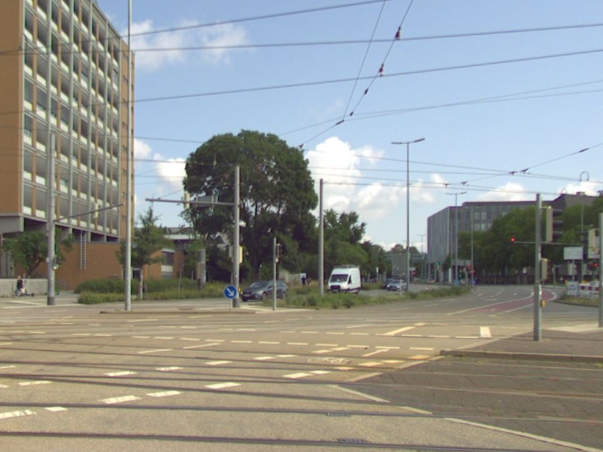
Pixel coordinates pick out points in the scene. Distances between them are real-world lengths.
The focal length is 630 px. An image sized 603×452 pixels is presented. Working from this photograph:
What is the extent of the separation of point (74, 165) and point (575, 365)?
69310 millimetres

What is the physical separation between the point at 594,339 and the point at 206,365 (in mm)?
9987

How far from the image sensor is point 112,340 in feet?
49.5

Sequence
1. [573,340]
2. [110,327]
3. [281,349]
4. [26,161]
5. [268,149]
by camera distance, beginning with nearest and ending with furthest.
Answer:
[281,349] < [573,340] < [110,327] < [26,161] < [268,149]

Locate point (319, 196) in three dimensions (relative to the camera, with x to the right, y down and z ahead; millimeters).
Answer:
(1934, -3361, 76667)

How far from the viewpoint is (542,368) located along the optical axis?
11.6m

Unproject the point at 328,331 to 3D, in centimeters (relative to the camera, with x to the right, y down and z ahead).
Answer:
(74, 301, 1882)

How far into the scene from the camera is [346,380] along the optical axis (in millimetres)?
9734

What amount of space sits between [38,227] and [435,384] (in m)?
64.2

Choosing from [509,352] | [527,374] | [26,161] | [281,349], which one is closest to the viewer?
[527,374]

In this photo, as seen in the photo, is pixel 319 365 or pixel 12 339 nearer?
pixel 319 365

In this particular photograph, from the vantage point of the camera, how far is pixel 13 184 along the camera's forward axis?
2324 inches

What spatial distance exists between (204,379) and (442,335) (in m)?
9.50

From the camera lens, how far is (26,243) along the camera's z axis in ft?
189

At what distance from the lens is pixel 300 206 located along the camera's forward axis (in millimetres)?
72424

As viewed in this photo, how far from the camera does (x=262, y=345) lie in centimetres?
1461

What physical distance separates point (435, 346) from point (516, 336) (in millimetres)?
3751

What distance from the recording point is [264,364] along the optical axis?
11.4 m

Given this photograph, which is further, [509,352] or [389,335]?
[389,335]

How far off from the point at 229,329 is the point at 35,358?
7786 mm

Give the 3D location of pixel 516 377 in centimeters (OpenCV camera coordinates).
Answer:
(338, 237, 1071)

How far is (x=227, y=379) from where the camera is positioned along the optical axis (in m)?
9.69

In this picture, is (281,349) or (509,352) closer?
(509,352)
